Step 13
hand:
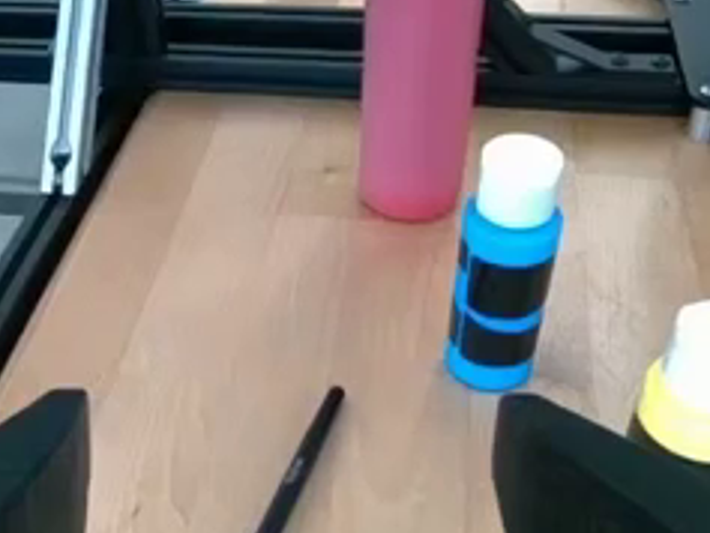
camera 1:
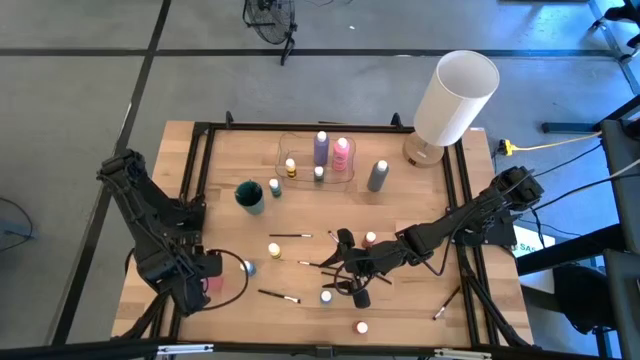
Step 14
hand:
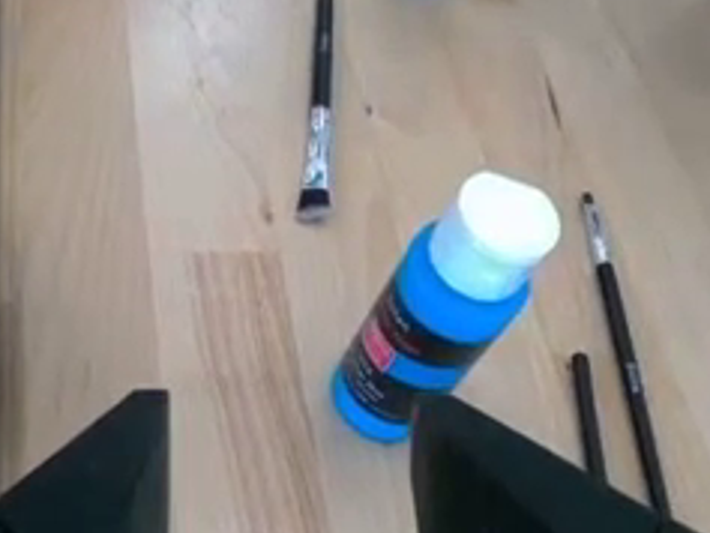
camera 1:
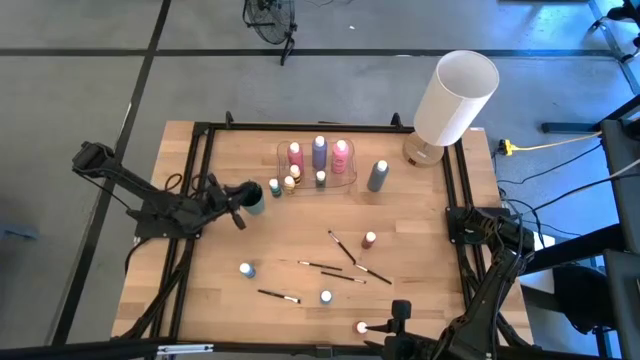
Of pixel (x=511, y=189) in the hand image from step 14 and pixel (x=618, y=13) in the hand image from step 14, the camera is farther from pixel (x=618, y=13) in the hand image from step 14.
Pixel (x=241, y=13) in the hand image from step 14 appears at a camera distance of 42 centimeters.
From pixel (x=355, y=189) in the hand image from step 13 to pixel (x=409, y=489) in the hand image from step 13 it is 18 centimeters.
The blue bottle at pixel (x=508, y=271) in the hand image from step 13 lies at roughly 35 centimeters from the camera.
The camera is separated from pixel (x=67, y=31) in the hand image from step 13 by 49 centimeters.
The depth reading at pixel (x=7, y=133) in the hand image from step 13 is 198 centimeters.
